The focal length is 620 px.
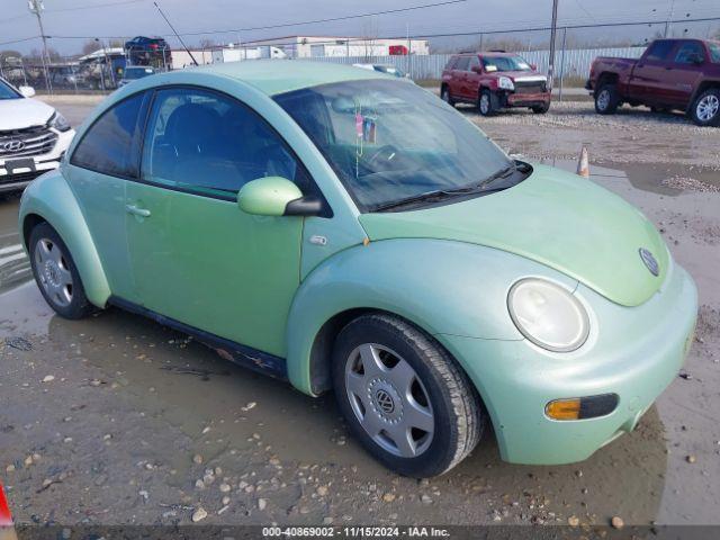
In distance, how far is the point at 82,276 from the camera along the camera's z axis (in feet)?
13.2

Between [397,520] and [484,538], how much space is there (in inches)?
13.6

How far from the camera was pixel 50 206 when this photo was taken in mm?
4117

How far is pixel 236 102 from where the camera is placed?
3.07 metres

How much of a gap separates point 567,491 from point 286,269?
156 centimetres

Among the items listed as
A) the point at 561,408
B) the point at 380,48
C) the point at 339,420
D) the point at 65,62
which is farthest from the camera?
the point at 65,62

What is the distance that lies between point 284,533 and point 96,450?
114 cm

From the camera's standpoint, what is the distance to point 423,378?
2428 mm

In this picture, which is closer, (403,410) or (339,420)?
(403,410)

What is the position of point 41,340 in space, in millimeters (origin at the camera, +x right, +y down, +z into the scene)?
(-2191, 483, 4234)

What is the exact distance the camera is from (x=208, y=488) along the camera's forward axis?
2.71 metres

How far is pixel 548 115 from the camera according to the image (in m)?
17.3

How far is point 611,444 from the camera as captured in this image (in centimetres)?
290

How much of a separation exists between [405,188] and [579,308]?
985 millimetres

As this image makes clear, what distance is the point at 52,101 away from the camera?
33.3 meters

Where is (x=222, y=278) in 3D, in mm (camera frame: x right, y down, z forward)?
(-700, 43, 3131)

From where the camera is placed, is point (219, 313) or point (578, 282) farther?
point (219, 313)

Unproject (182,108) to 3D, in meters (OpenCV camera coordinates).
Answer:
(-0.97, -0.88, 3.36)

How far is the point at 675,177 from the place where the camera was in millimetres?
8633

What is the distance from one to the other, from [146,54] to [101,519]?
36050 millimetres

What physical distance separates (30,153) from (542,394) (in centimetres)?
758

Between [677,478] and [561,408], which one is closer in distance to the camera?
[561,408]

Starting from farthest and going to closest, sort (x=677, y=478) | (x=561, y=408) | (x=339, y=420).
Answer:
(x=339, y=420), (x=677, y=478), (x=561, y=408)
